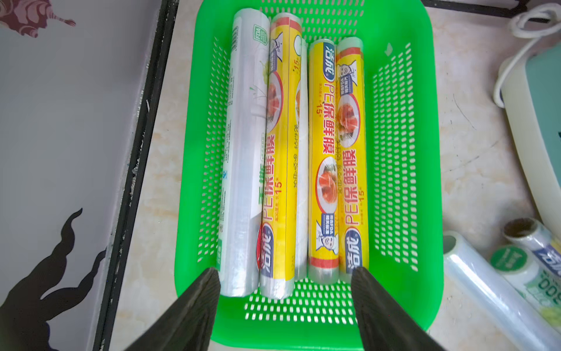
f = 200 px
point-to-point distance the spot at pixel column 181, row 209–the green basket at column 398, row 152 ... 25.3 cm.
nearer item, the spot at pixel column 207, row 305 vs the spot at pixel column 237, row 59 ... The spot at pixel column 207, row 305.
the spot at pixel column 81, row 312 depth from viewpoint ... 30.3 cm.
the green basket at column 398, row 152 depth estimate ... 23.8 cm.
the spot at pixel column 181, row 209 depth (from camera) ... 19.8 cm.
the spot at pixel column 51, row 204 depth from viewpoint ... 24.7 cm.
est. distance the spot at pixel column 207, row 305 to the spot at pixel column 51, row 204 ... 31.3 cm.
